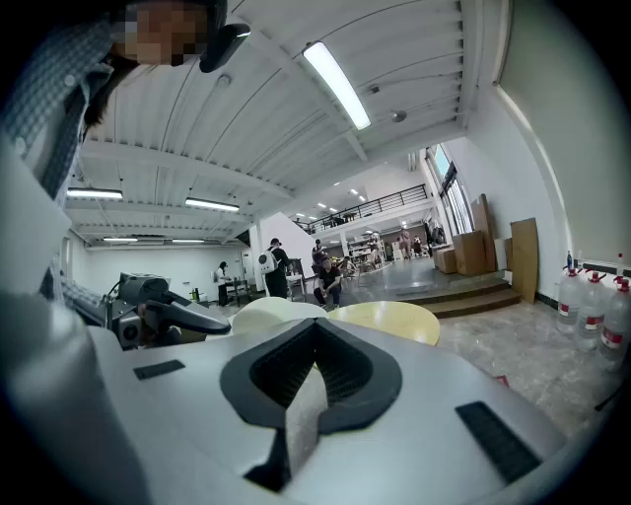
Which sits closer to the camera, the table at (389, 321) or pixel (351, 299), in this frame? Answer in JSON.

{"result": "table at (389, 321)"}

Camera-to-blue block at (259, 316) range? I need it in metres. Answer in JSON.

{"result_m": null}

